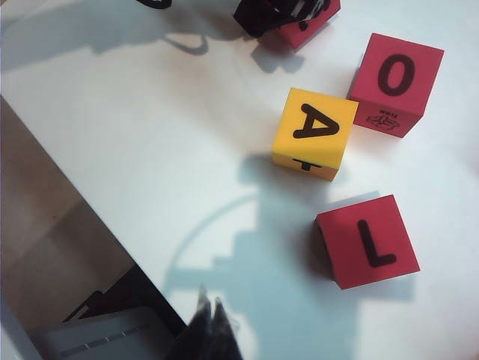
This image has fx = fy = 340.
For the yellow block at <316, 120> to end up at the pinkish-red block at <391, 88>, does it shift right or left?
A. left
B. right
Answer:
B.
Does the red cube at <367, 239> lie more than 7 cm away from the gripper's fingertips in a direct line?
A. Yes
B. No
Answer:
A.
Up or down in the image: which way must the pinkish-red block at <391, 88> move to reach the red cube at <367, 239>?
A. up
B. down
Answer:
B.
The yellow block at <316, 120> doesn't move. Which direction in the frame, up or down, does the red cube at <367, 239> have to travel to reach it?
A. up
B. down
Answer:
A.
